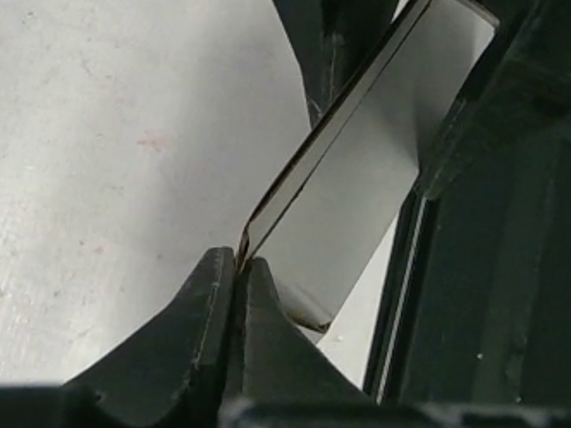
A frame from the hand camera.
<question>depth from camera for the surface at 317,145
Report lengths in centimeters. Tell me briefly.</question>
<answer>16.9 cm, roughly.</answer>
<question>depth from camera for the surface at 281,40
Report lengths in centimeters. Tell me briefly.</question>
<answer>33.1 cm, roughly.</answer>
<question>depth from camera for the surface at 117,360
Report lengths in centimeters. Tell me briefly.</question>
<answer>8.8 cm, roughly.</answer>
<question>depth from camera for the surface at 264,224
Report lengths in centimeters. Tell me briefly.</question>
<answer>15.7 cm, roughly.</answer>
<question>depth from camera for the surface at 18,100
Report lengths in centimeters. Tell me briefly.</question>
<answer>28.8 cm, roughly.</answer>
